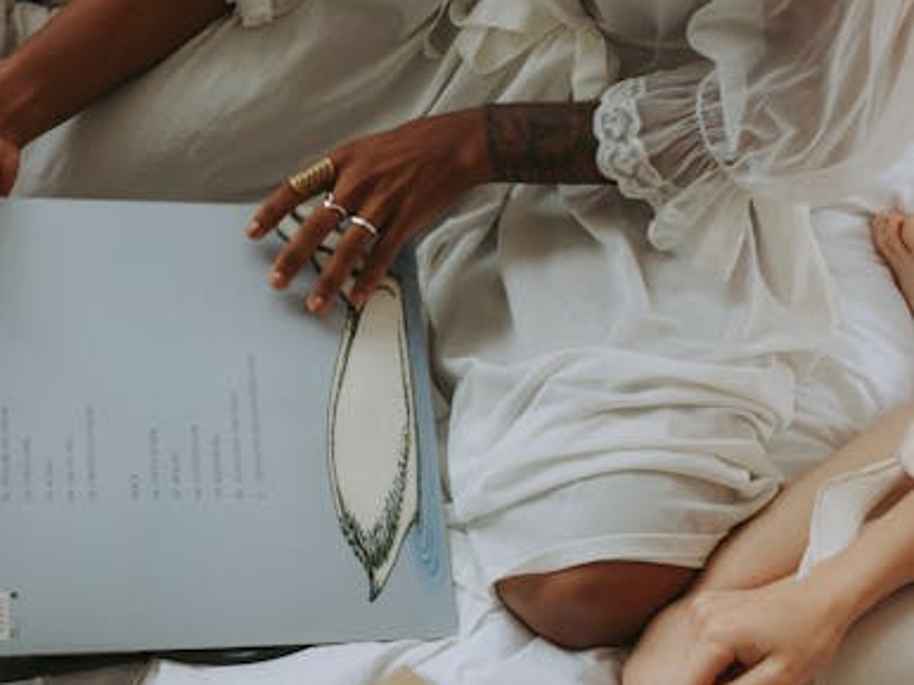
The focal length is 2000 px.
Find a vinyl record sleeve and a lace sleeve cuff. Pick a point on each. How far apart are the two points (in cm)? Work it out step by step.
Vinyl record sleeve: pixel (188, 442), depth: about 126.7 cm
Lace sleeve cuff: pixel (671, 155), depth: about 123.7 cm
Offset in the image plane: about 34.9 cm
Depth offset = 126.7 - 123.7 = 3.0 cm
Straight-line distance = sqrt(offset in the image plane^2 + depth offset^2) = sqrt(34.9^2 + 3.0^2) = 35.0 cm
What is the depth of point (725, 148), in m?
1.210
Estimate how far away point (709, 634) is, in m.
1.154
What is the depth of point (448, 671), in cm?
122.8
